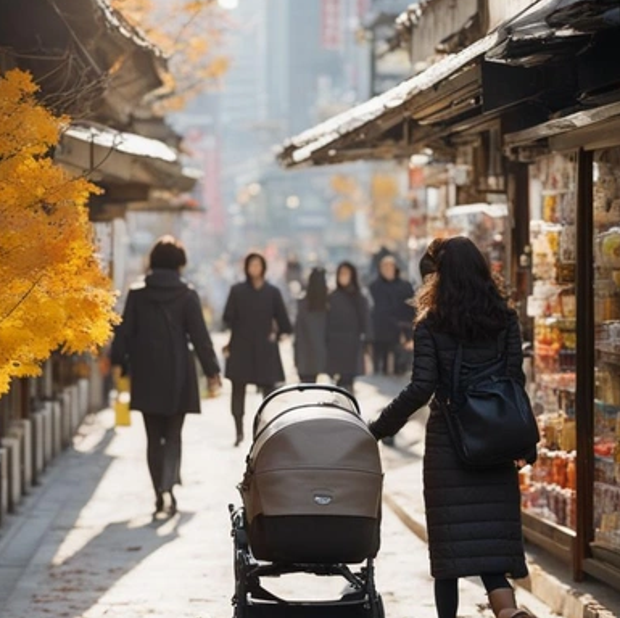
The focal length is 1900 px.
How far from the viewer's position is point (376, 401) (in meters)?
28.7

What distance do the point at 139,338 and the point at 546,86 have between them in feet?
19.1

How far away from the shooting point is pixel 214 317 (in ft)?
209

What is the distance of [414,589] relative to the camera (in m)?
12.8

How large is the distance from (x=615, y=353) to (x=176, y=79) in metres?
26.8

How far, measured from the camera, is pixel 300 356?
25486mm

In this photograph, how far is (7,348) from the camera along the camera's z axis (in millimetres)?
9235

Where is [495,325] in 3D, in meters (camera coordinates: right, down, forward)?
(0.90, 0.08, 9.22)

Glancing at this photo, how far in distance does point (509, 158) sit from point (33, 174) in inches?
213

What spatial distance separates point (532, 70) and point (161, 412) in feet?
18.5

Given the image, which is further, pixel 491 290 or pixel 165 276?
pixel 165 276

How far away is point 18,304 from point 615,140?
3734 mm

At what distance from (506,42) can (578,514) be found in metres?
3.51

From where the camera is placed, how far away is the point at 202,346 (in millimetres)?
16350

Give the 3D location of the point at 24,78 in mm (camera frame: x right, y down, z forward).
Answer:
(-1419, -1151, 9428)

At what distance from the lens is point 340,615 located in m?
8.24

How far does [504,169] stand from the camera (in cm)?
1508

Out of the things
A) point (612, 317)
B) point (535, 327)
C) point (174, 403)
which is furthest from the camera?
point (174, 403)

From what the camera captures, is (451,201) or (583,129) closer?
(583,129)

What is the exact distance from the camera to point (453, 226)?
845 inches

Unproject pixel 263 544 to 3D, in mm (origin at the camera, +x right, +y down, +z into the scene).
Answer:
(-199, 1009, 8084)

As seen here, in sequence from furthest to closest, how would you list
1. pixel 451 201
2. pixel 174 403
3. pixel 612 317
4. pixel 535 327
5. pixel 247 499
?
1. pixel 451 201
2. pixel 174 403
3. pixel 535 327
4. pixel 612 317
5. pixel 247 499

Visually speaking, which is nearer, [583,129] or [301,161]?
[583,129]
